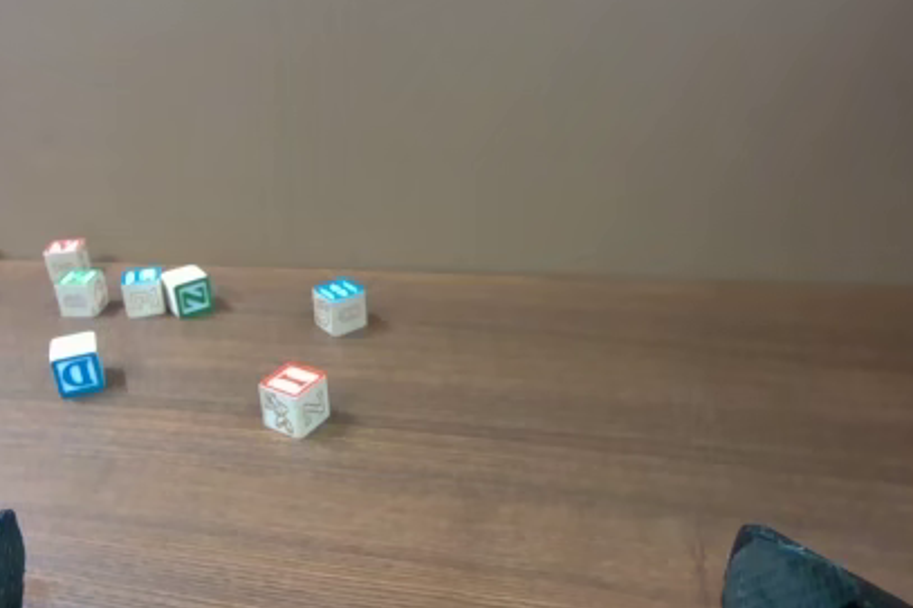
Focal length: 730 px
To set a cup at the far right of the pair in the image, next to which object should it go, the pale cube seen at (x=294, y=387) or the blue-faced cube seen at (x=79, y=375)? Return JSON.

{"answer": "the pale cube"}

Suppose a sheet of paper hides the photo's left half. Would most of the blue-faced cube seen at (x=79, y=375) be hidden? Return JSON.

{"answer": "yes"}

